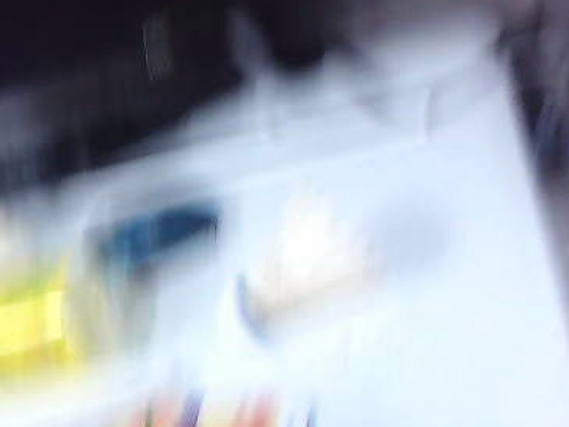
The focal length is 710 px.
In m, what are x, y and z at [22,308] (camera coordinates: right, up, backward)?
(-0.141, -0.051, -0.374)

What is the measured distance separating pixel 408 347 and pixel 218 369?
3.85 inches

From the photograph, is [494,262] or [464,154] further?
[464,154]

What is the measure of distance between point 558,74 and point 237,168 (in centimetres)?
22.1

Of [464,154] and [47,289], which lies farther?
[464,154]

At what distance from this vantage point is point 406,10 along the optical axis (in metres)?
0.59

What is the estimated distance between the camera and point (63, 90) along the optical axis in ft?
1.84

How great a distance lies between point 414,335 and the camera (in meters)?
0.34

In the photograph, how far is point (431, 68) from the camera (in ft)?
1.75

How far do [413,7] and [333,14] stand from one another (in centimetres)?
6.3

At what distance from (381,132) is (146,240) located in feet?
0.57

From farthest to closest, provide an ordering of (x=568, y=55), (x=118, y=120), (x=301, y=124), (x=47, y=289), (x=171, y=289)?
(x=118, y=120)
(x=301, y=124)
(x=568, y=55)
(x=171, y=289)
(x=47, y=289)

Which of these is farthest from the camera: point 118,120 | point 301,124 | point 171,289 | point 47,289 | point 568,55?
point 118,120

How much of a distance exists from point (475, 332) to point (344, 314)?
6.7 centimetres

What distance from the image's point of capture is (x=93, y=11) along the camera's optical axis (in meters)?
0.52

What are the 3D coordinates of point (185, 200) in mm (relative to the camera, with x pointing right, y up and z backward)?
(-72, 10, -516)

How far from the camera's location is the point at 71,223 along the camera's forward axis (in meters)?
0.56

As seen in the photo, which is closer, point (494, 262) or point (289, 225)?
point (494, 262)

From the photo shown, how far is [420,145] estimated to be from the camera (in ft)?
1.51

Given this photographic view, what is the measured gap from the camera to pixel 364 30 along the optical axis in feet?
1.97

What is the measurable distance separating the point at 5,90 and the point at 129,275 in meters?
0.23

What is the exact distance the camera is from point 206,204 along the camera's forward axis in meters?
0.50

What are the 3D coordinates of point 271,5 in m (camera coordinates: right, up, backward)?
(-0.009, 0.141, -0.497)
